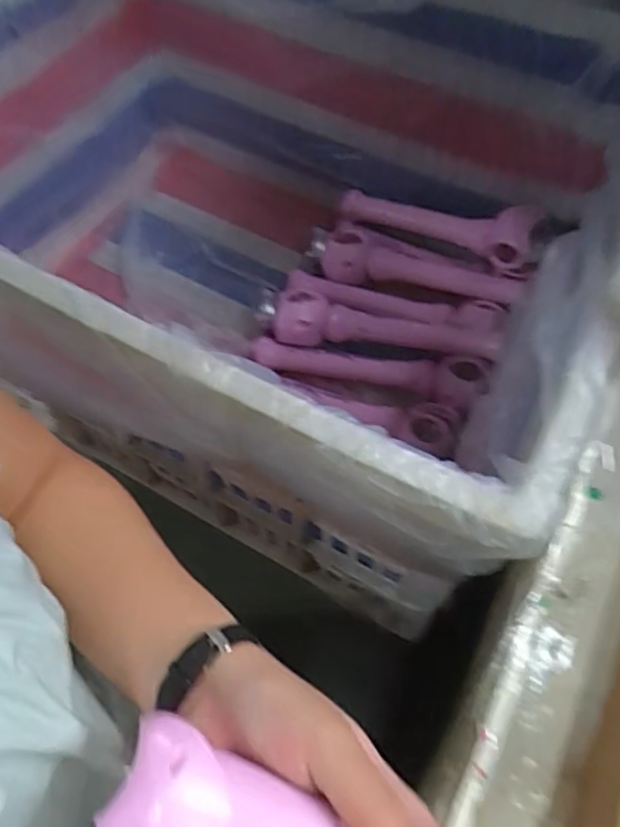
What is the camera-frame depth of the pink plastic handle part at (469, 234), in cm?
90.1
